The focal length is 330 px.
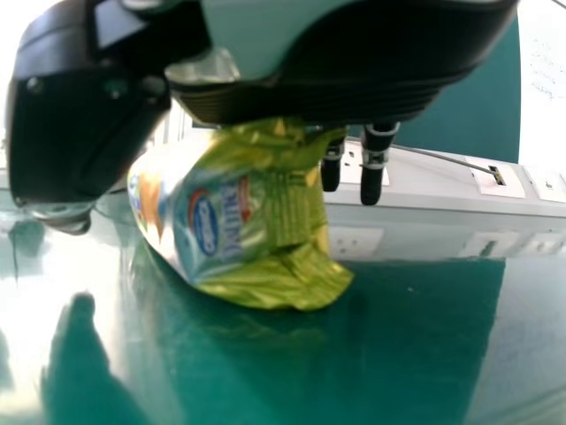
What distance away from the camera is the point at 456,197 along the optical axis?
467 millimetres

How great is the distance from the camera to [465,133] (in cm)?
56.3

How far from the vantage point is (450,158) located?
518mm

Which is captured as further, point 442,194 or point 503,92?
point 503,92

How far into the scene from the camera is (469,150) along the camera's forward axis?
0.568 m

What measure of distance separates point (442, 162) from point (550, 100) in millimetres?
373

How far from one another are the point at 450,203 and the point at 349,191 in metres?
0.159

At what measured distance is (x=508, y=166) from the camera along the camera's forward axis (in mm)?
546

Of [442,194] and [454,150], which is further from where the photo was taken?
[454,150]

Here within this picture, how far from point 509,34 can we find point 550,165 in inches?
11.62

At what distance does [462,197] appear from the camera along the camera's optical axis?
47.1 centimetres

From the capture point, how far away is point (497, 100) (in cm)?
56.7

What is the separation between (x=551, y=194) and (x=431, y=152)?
0.261m

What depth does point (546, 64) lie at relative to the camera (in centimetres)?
57.8

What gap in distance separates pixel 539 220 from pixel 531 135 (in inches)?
9.08

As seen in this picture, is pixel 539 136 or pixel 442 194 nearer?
pixel 442 194

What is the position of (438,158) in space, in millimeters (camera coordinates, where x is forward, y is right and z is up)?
(516, 224, 91)

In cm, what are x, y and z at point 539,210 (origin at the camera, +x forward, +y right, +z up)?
(49.8, 41.5, 0.5)

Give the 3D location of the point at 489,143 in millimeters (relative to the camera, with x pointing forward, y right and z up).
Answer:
(575, 361, 134)

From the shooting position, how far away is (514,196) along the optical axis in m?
0.492

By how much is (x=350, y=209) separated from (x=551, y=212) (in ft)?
1.319
